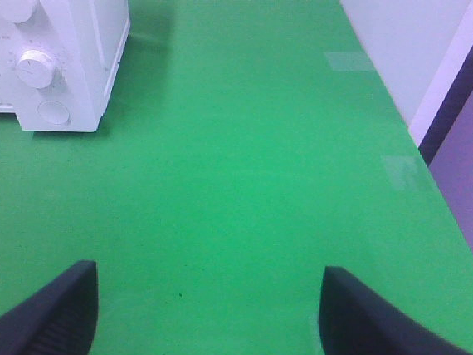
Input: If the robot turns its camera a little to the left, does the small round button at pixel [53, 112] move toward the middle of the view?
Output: yes
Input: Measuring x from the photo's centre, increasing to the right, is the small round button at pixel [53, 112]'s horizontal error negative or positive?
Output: negative
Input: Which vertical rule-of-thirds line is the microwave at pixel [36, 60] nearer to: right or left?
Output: left
